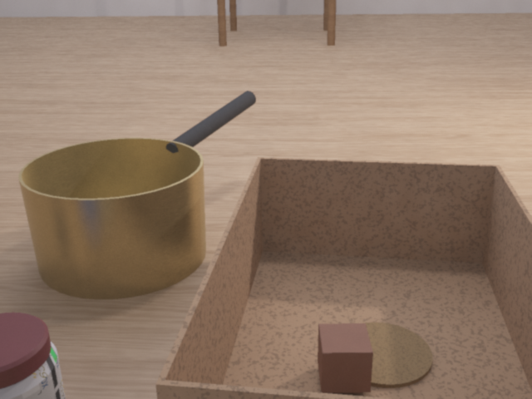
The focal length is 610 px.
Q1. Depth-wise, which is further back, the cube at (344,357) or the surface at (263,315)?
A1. The surface at (263,315).

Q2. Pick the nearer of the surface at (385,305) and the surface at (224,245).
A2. The surface at (224,245).

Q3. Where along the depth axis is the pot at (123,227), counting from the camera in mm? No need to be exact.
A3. 603 millimeters.

